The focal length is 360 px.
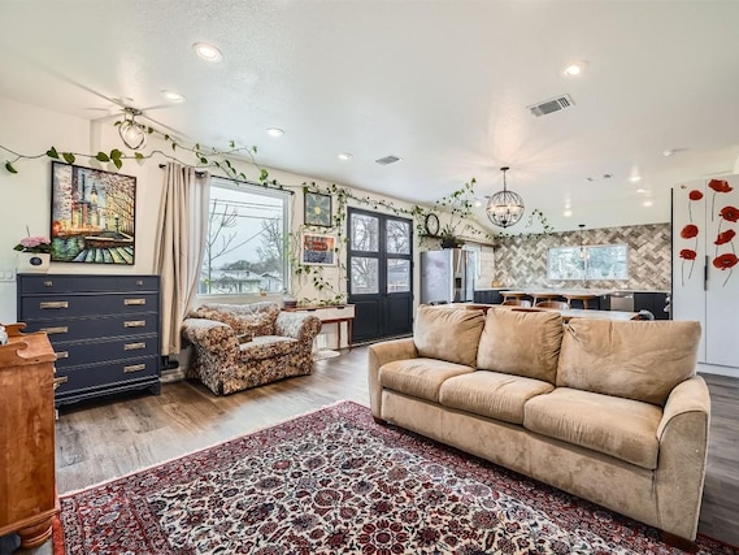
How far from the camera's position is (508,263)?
30.0 feet

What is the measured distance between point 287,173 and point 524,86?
331cm

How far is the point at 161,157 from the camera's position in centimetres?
396

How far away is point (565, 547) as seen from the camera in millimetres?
1462

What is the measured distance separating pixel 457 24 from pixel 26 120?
3631 mm

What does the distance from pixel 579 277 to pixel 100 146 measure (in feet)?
28.4

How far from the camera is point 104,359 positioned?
3.22 m

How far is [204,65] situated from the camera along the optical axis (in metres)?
2.58

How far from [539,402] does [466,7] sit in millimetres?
2196

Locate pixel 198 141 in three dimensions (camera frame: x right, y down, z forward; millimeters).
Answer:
(-1858, -1487, 4010)

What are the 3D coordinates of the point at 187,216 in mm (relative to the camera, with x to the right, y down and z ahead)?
(-1987, -670, 4048)

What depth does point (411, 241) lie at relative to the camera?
7058 millimetres

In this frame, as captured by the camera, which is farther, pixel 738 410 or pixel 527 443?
pixel 738 410

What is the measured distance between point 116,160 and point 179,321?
1.66 metres

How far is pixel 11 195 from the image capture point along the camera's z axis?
10.4ft

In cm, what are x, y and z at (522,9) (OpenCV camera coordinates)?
(86, -149, 196)

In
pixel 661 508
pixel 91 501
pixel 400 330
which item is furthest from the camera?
pixel 400 330

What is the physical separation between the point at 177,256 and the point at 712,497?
4604mm

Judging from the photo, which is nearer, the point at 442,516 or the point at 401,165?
the point at 442,516

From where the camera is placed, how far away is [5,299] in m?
3.14

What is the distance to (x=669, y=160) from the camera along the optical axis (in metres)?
4.50

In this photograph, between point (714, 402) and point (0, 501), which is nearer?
point (0, 501)

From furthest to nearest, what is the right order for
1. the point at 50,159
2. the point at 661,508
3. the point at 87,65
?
the point at 50,159
the point at 87,65
the point at 661,508
